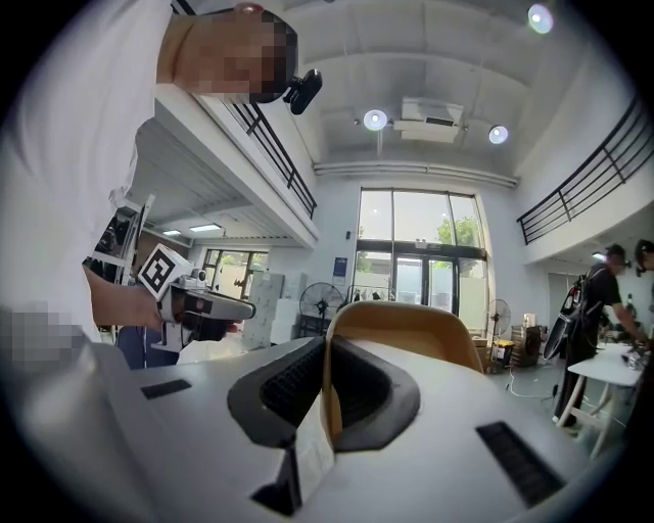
The real-world distance between the point at x=267, y=333 and the point at x=358, y=236 is approximately 3.1 metres.
Of the pair the point at x=308, y=136 and the point at x=234, y=199, the one farther out is the point at x=308, y=136.
From the lens, the point at x=337, y=228 is about 3.8 metres away.
The photo places the point at x=358, y=236 at a depth of 3.8 metres.
Between the point at x=260, y=144 and the point at x=428, y=302, the one that lies farther from the camera is the point at x=428, y=302.
The depth of the point at x=267, y=333 is 3.1 metres.
